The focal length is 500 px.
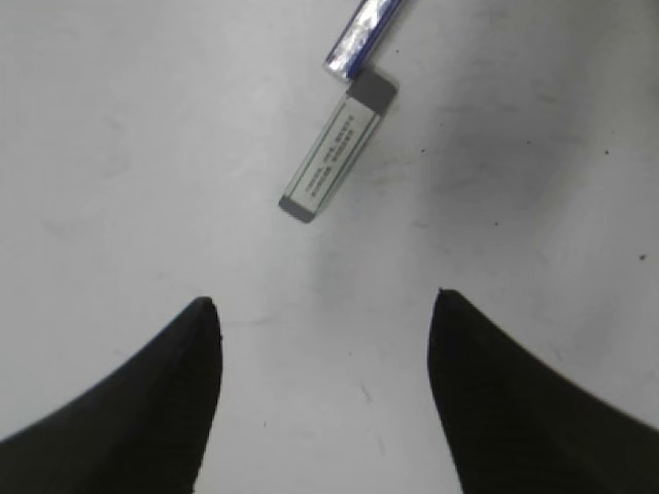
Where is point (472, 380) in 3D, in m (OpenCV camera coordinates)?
(0.026, 0.028, 0.092)

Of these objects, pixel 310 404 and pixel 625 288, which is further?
pixel 310 404

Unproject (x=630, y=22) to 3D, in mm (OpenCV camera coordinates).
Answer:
(108, -75, 184)

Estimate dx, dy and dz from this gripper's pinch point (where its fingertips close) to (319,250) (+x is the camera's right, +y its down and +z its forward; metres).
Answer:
(-0.004, -0.016, 0.099)

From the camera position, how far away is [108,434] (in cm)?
6.7

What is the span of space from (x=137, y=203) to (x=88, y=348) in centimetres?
8.1

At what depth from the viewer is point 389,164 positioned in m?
0.21

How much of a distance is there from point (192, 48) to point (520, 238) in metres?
0.15

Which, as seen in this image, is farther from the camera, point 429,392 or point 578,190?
point 429,392

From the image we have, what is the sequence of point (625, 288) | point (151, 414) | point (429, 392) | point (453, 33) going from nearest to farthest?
point (151, 414), point (453, 33), point (625, 288), point (429, 392)

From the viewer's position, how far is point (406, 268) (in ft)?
0.72

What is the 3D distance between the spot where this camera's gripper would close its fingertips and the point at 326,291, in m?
0.10

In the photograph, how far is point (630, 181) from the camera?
20.1cm

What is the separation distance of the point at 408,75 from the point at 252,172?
7.4cm

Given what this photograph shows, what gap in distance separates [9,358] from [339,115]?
203 millimetres

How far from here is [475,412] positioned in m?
0.09

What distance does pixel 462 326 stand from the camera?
99 millimetres

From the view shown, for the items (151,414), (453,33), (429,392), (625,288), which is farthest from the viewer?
(429,392)

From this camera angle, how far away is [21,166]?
0.22 meters

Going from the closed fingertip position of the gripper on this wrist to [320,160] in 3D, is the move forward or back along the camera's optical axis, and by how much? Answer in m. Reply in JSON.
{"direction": "forward", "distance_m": 0.076}

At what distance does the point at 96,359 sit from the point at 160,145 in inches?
4.47

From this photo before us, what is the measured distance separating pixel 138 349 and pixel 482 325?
193 mm

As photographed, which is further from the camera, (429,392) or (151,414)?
(429,392)

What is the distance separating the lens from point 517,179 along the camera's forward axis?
0.669 feet

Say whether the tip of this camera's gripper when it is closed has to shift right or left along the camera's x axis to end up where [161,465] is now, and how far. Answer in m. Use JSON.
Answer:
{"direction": "left", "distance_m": 0.026}

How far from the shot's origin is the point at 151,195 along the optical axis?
0.22 m

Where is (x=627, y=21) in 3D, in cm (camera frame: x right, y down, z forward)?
(10.7, -7.5, 18.4)
